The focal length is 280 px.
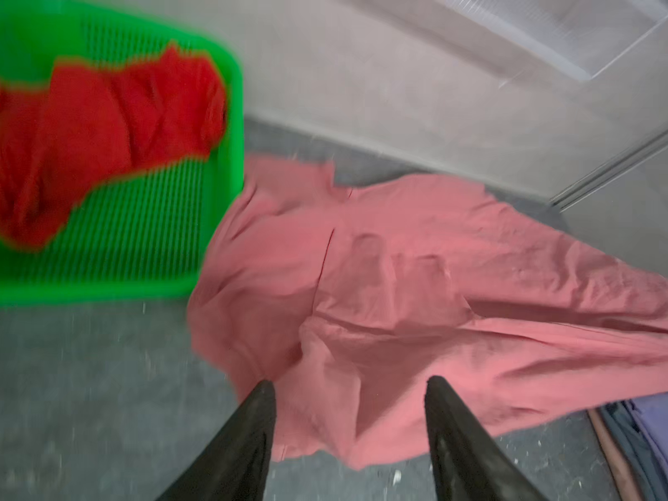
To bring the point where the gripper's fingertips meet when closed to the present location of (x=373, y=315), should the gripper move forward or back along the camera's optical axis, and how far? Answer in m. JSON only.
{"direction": "forward", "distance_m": 0.271}

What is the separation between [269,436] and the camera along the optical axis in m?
0.092

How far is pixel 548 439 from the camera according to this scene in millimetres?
427

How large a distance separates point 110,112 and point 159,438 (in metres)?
0.336

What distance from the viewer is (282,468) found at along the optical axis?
0.308 meters

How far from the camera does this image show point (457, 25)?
0.420m

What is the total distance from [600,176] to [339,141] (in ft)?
2.308

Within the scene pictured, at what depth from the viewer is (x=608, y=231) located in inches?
27.15

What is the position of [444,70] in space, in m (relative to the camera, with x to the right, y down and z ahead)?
(0.197, -0.301, 0.479)

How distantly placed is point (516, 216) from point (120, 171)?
65.1 cm

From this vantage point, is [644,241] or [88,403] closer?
[88,403]

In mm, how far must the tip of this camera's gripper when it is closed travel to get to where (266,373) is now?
199

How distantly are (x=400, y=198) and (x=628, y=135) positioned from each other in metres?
0.614

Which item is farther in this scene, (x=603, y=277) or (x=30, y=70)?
(x=603, y=277)

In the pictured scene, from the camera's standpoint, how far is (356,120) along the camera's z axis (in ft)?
1.824

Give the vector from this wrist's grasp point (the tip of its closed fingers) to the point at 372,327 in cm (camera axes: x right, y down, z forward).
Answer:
(4.5, 4.3, 26.1)

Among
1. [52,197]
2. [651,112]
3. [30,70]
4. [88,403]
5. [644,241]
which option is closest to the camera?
[88,403]

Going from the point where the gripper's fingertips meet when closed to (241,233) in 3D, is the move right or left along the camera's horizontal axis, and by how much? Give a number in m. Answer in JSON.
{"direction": "left", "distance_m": 0.111}

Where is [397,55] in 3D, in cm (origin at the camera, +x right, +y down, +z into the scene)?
(10.8, -30.7, 45.7)

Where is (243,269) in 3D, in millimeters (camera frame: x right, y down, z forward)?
(-101, 19, 324)

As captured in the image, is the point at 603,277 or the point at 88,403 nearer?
the point at 88,403

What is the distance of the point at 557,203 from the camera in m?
0.790

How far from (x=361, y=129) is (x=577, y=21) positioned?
36.9 centimetres

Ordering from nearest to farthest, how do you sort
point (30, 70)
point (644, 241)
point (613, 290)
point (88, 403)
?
point (88, 403) → point (30, 70) → point (613, 290) → point (644, 241)

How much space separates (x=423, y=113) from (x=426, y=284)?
0.333m

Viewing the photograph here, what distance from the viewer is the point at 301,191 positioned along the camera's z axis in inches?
17.32

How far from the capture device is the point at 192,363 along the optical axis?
32.6 cm
